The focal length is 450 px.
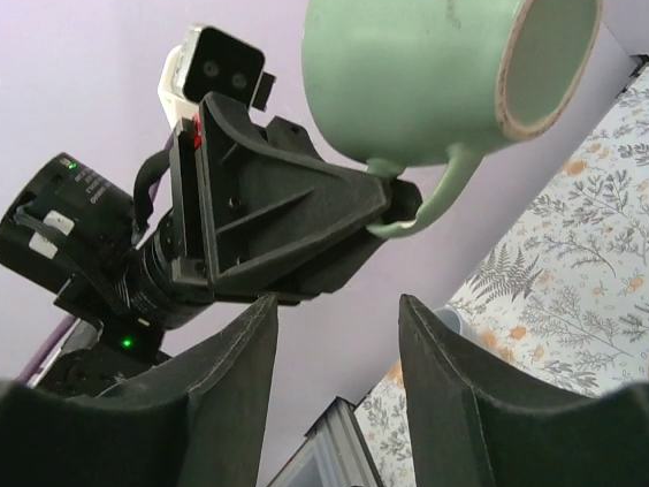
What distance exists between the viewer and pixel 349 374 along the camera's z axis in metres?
0.78

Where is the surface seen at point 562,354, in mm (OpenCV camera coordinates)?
(270, 126, 499)

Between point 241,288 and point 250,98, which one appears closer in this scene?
point 241,288

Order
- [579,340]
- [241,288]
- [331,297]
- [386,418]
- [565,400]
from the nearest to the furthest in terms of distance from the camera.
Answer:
[565,400] < [241,288] < [579,340] < [386,418] < [331,297]

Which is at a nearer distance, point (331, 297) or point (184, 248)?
point (184, 248)

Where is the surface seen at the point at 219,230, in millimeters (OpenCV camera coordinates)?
(-45, -5, 196)

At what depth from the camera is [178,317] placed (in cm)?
27.4

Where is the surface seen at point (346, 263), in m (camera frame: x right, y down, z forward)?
(0.010, 0.008, 0.192)

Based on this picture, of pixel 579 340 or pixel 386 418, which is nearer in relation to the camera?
pixel 579 340

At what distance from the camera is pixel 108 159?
60.1 cm

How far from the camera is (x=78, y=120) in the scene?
22.91 inches

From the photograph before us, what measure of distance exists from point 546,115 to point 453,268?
0.65 metres

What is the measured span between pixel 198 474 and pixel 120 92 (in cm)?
60.8

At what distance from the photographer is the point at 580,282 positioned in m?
0.53

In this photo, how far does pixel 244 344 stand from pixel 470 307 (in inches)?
24.23

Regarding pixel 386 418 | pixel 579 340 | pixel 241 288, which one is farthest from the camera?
pixel 386 418

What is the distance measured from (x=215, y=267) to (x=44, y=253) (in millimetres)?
125

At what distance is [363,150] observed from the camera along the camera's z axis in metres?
0.15

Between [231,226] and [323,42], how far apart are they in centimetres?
9.1

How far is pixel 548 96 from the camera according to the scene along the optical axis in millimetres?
119

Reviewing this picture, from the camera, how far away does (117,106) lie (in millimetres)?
585

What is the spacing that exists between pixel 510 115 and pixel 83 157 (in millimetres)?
605

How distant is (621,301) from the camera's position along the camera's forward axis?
0.48m
